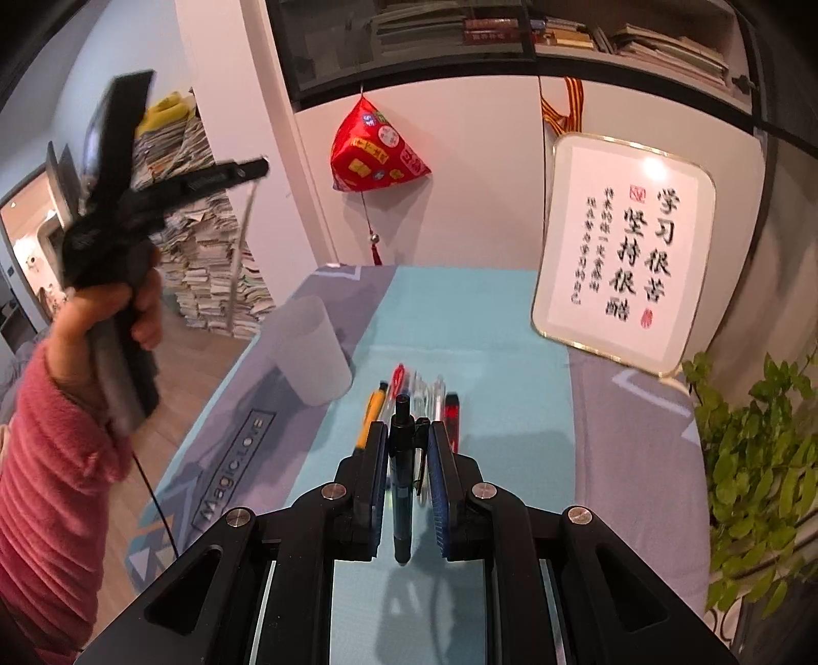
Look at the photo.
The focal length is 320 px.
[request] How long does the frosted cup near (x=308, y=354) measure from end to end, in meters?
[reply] Roughly 0.116 m.
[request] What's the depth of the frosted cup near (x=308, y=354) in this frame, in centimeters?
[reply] Roughly 28.9 cm.
